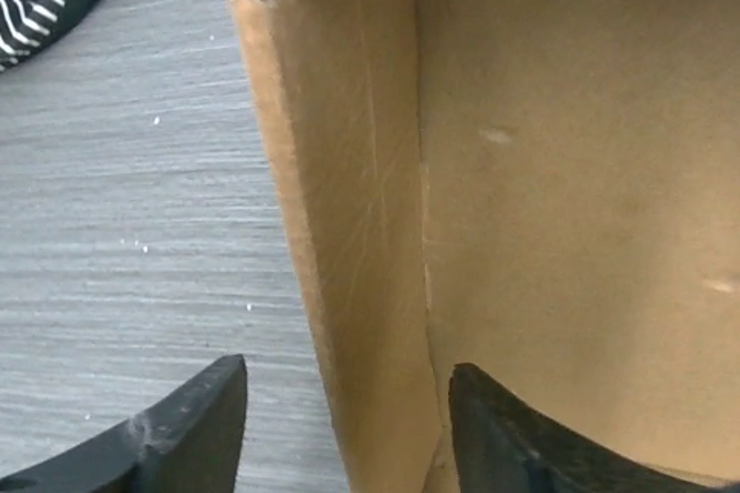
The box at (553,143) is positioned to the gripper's right.
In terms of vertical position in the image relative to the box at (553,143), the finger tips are further down.
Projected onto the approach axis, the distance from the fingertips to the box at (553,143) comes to 0.043 metres.
